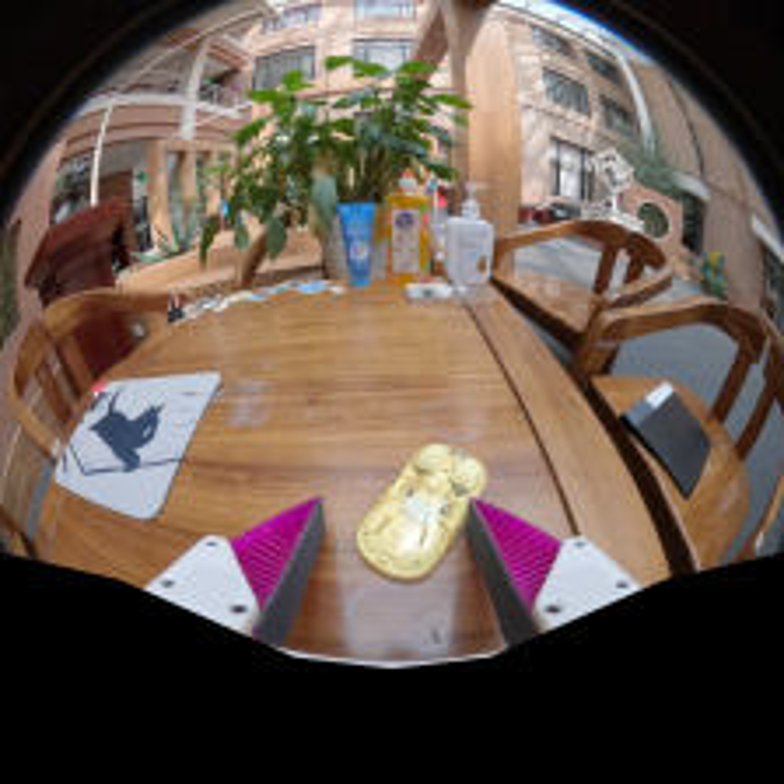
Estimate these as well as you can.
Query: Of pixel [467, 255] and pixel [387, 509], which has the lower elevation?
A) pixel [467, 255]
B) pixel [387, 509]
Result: B
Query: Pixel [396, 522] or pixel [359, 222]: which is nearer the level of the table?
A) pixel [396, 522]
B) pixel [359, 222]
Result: A
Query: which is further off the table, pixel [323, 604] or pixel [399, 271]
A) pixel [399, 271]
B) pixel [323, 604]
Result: A
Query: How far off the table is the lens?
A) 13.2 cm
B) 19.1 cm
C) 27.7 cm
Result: B
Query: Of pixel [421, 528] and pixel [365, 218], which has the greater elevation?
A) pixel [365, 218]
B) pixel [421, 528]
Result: A
